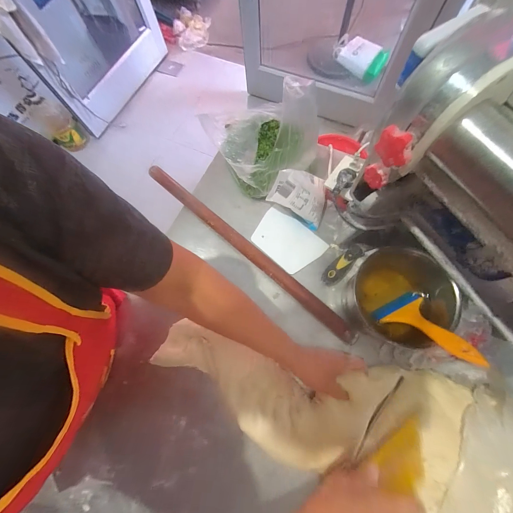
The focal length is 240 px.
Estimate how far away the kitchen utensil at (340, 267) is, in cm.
49.2
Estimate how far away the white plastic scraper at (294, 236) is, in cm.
52.9
